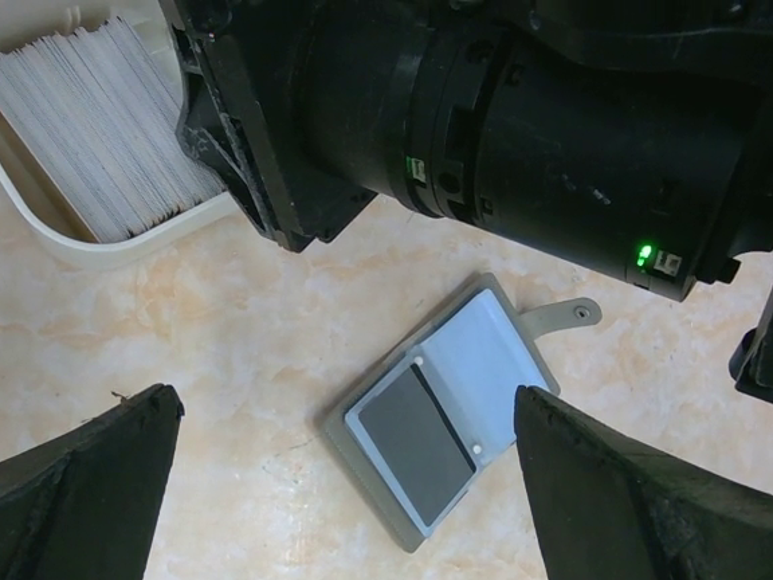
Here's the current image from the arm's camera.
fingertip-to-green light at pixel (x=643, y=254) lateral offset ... 5.9 cm right
